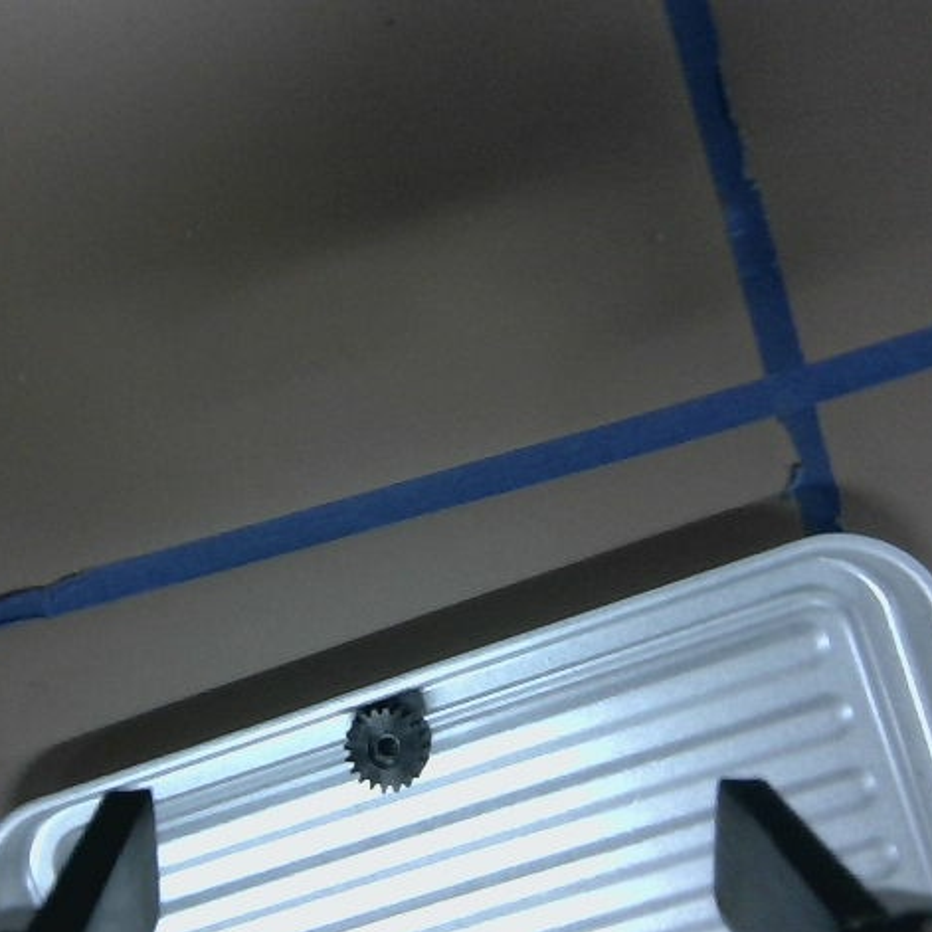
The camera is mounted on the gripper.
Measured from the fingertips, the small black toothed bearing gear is seven centimetres away.
